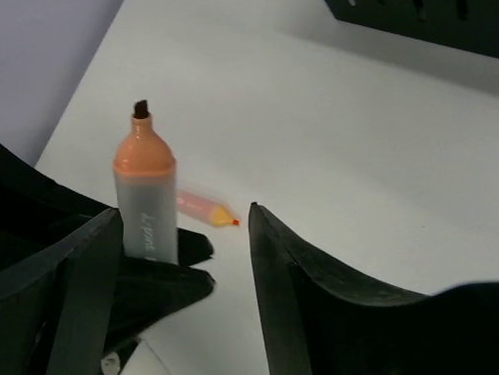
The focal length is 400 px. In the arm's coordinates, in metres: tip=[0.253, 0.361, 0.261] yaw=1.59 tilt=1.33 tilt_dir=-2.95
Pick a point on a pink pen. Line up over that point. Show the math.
Pink pen: pixel (207, 208)
Spot straight below the gripper: (359, 276)
Offset right in the image ≈ -0.138 m
Offset up in the image ≈ 0.081 m
Image right, in the arm's axes = (cos(yaw), sin(yaw)) = (cos(1.59), sin(1.59)) = (-0.019, 1.000)
Image up, in the arm's axes = (-sin(yaw), cos(yaw)) = (-1.000, -0.019)
Move = offset right × image right + offset up × image up = -0.138 × (-0.019, 1.000) + 0.081 × (-1.000, -0.019) = (-0.078, -0.140) m
New position = tip + move = (0.253, 0.361) + (-0.078, -0.140) = (0.175, 0.221) m
Length of the move = √((-0.078)² + (-0.140)²) = 0.160 m
Lined up before moving (within 0.02 m)? 0.160 ≥ 0.02, so no
